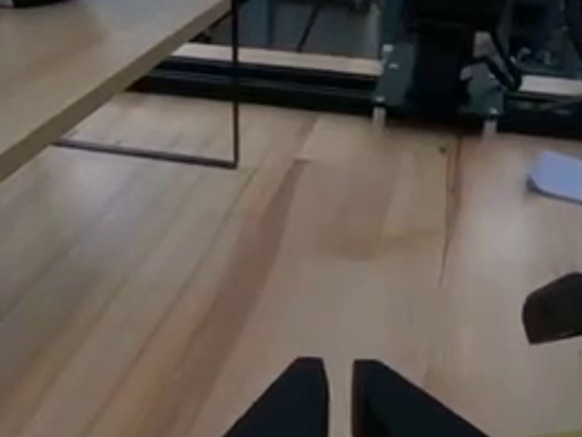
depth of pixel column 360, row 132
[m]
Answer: 0.736 meters.
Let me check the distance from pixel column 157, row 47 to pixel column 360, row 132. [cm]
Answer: 32.2 centimeters.
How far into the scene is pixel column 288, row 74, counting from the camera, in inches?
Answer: 32.2 inches.
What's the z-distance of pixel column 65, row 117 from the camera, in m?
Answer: 0.355 meters.
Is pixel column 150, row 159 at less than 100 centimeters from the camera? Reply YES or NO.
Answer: YES.
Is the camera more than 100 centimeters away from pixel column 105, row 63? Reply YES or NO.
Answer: NO.
